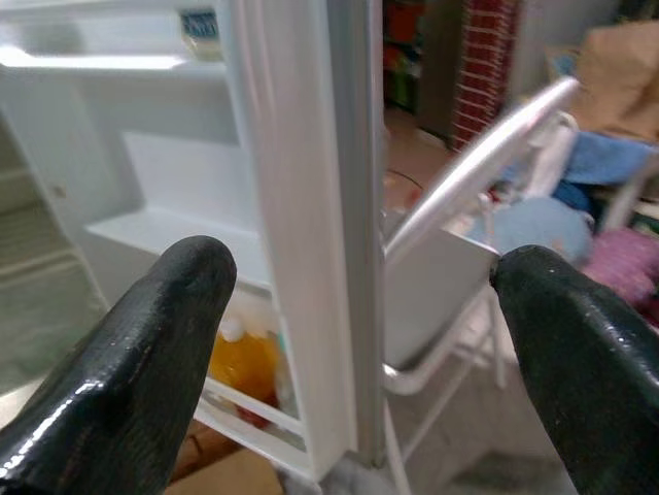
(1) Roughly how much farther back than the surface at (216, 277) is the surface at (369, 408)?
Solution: Approximately 16.7 inches
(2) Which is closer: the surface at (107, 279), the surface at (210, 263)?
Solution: The surface at (210, 263)
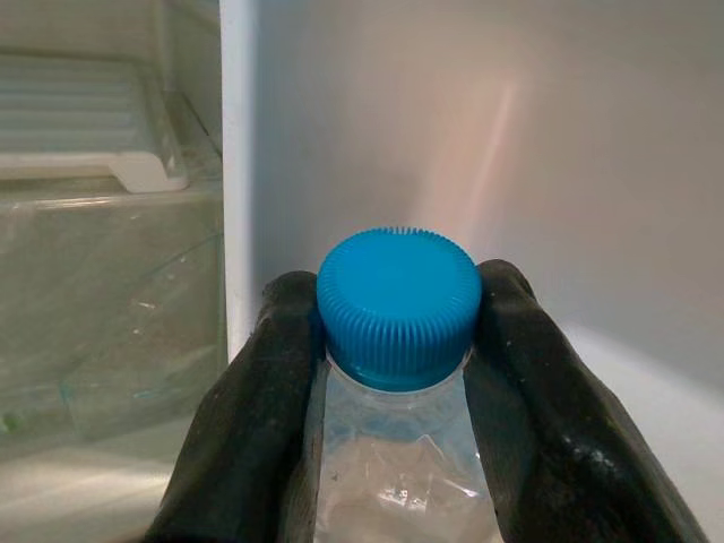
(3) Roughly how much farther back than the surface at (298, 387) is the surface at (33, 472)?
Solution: Approximately 10.7 inches
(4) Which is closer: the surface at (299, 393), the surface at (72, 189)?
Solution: The surface at (299, 393)
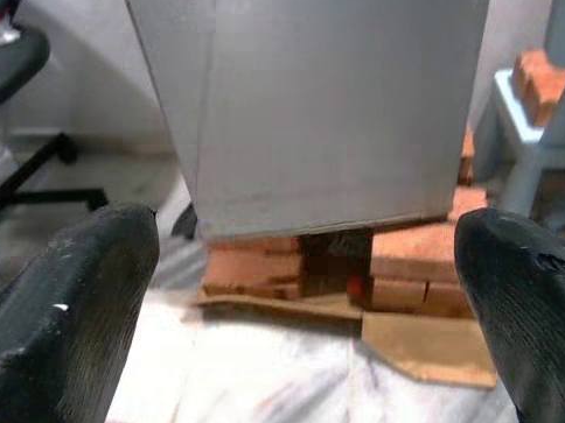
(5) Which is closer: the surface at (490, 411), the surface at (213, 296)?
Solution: The surface at (490, 411)
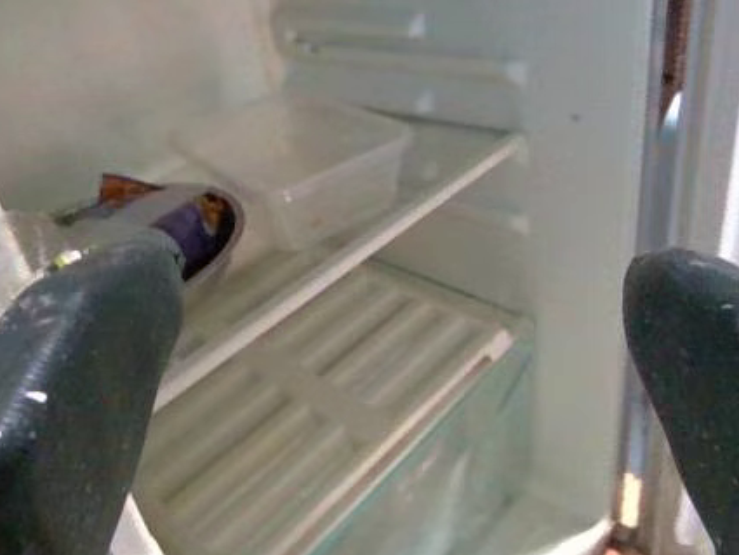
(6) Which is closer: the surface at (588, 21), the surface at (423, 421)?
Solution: The surface at (588, 21)
